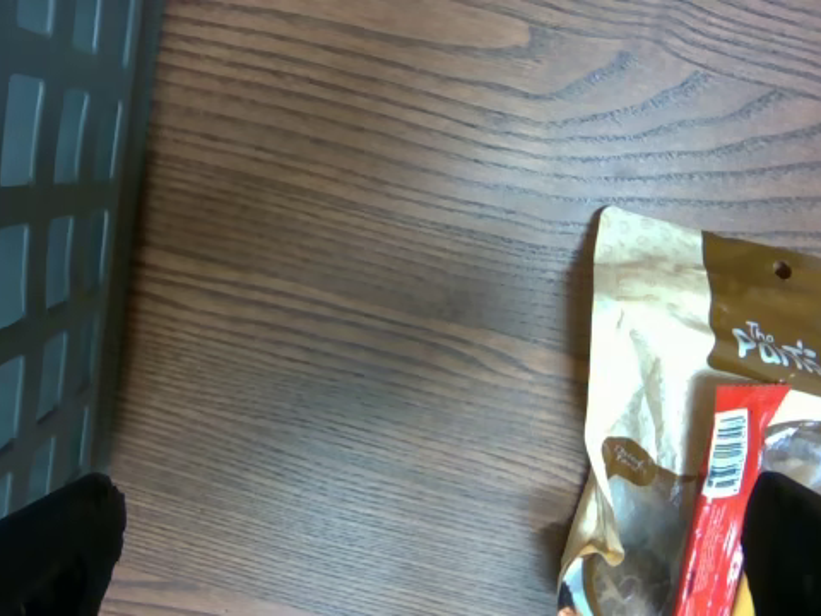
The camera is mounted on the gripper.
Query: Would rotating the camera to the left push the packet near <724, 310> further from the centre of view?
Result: yes
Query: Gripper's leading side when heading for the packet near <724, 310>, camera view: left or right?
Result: right
